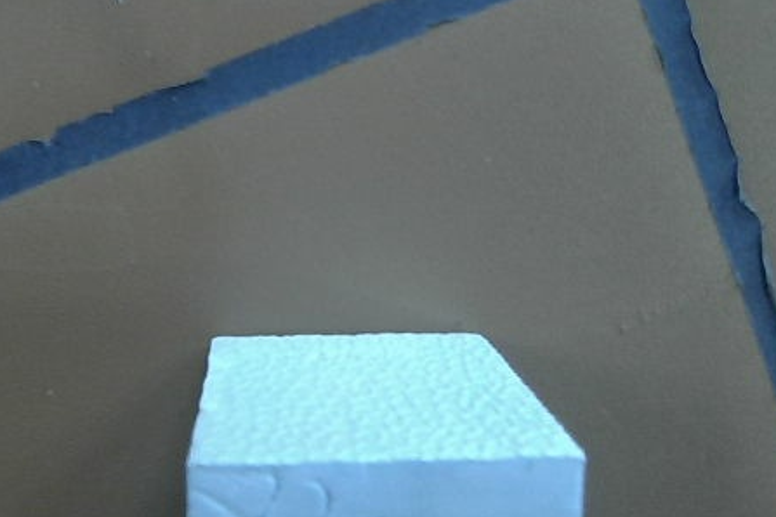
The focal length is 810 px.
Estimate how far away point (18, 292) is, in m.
0.17
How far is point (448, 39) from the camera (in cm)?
17.2
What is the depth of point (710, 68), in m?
0.17
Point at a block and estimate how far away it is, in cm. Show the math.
Location: (353, 455)
Edge pixels: (190, 455), (584, 455)
Size in pixels = 584 − 190 = 394 px
Actual size ≈ 5.9 cm
Depth = focal length × actual size / size in pixels = 810 × 5.9 / 394 = 12.1 cm
